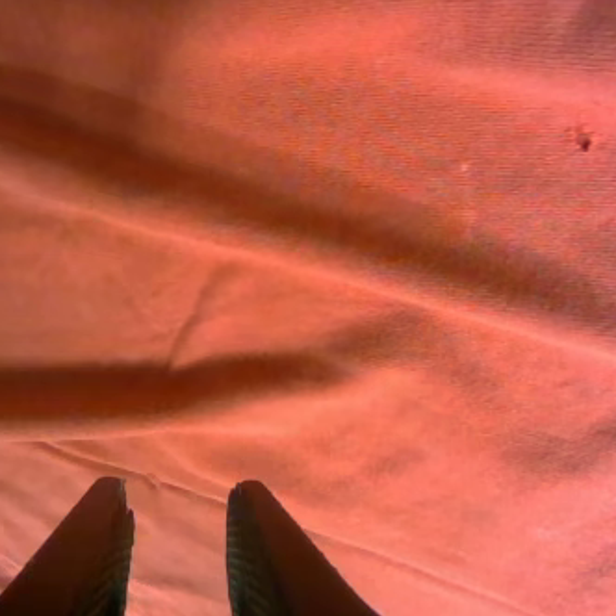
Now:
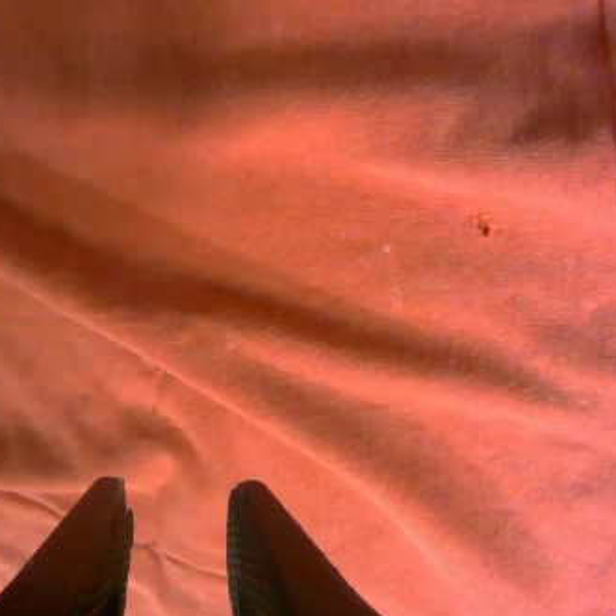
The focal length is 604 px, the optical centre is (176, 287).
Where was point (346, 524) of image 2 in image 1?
[349, 437]
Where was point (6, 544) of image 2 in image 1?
[0, 479]
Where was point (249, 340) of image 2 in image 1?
[242, 243]
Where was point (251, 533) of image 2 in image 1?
on the gripper
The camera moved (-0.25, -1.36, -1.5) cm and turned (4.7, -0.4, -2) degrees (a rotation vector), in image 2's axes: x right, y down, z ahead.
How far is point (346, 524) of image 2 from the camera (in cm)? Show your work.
Match in image 1: (349, 437)
Lens distortion: small
Without the rotation = (349, 437) rotated by (-4.7, 0.4, 2) degrees = (352, 497)
Shift in y = 497 - 524 = -27 px
Pixels from centre = 497 - 287 = 210 px
Depth = (focal length * move down - pixels from centre * move ahead) / shift = (604 * (-1.36) - 210 * (-1.5)) / (-27) = (-821.44 - (-315)) / (-27) = -506.44 / (-27) = 18.8 cm
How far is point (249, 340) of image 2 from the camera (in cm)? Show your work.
Match in image 1: (242, 243)
Lens distortion: small
Without the rotation = (242, 243) rotated by (-4.7, 0.4, 2) degrees = (247, 295)
Shift in y = 295 - 340 = -45 px
Pixels from centre = 295 - 287 = 8 px
Depth = (focal length * move down - pixels from centre * move ahead) / shift = (604 * (-1.36) - 8 * (-1.5)) / (-45) = (-821.44 - (-12)) / (-45) = -809.44 / (-45) = 18.0 cm
